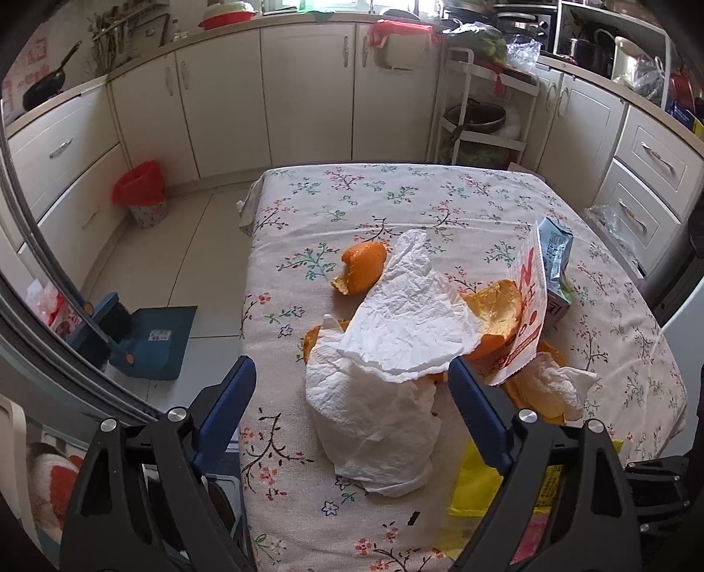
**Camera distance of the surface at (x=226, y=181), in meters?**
1.144 meters.

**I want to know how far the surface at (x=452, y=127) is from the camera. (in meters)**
0.889 meters.

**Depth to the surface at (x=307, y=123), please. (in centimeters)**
100.3 centimeters.

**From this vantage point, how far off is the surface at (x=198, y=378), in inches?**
22.6 inches.

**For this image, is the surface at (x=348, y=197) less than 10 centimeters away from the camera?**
No.

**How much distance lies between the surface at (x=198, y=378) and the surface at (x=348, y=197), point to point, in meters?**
0.569 meters.

